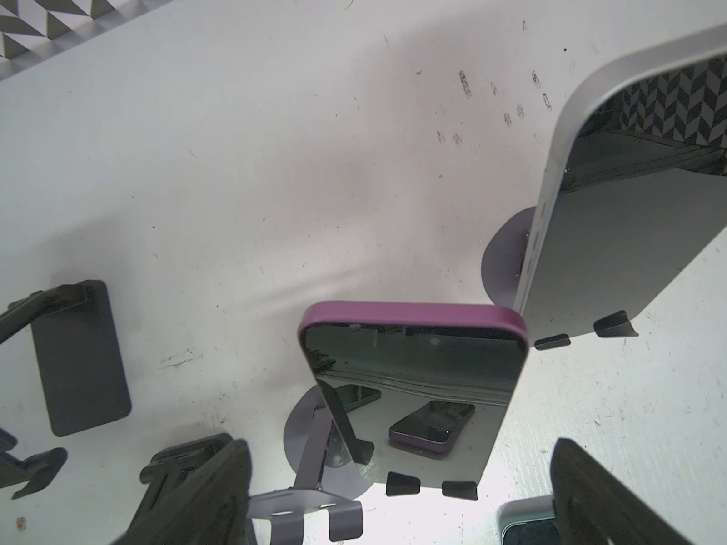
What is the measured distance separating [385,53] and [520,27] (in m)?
0.105

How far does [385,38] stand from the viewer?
25.8 centimetres

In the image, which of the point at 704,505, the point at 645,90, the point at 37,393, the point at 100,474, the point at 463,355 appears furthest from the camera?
the point at 37,393

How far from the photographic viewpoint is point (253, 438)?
0.827ft

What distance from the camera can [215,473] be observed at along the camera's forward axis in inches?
3.13

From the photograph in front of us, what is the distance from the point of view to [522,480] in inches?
8.01

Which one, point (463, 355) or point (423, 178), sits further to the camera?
point (423, 178)

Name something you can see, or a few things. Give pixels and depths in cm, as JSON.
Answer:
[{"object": "silver-cased phone", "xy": [635, 226], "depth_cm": 8.9}, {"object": "purple-cased phone", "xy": [414, 377], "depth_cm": 10.0}]

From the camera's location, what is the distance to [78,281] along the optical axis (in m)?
0.303

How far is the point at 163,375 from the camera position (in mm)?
275

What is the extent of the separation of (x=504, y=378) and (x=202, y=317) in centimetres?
25.4

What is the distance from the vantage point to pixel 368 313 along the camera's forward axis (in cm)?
8.6

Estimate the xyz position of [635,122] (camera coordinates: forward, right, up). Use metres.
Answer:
(0.066, 0.063, 0.033)

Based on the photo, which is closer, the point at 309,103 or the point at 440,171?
the point at 440,171

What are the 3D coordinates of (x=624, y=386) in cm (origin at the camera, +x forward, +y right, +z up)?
(19.4, 18.4, -7.5)

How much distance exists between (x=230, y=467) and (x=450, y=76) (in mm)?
272

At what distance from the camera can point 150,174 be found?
297 mm

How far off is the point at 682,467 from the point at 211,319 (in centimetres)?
36.6
